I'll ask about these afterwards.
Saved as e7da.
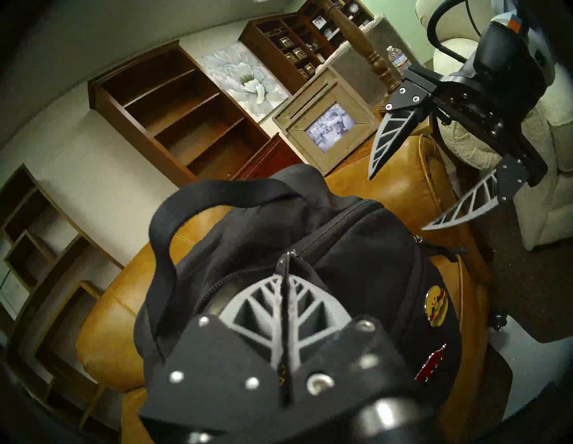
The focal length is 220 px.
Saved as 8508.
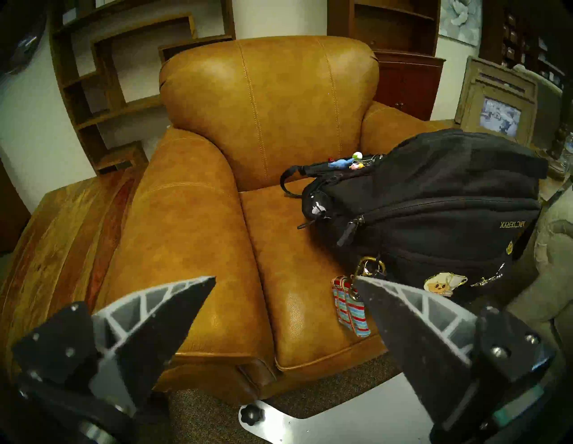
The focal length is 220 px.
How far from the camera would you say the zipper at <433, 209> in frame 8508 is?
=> 0.2m
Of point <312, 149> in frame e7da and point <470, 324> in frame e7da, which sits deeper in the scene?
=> Point <312, 149> in frame e7da
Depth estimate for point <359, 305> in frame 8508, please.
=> 0.3m
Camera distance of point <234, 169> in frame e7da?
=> 2.1m
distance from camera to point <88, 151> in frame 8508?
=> 1.2m
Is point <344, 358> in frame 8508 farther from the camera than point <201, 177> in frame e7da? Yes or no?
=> No
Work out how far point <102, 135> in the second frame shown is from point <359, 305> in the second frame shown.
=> 2.0m
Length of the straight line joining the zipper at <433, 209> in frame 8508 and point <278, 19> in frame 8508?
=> 1.8m
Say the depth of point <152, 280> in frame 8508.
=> 0.3m
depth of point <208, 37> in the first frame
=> 2.3m
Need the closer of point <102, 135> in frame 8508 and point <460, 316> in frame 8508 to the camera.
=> Point <460, 316> in frame 8508
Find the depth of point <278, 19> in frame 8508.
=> 1.3m
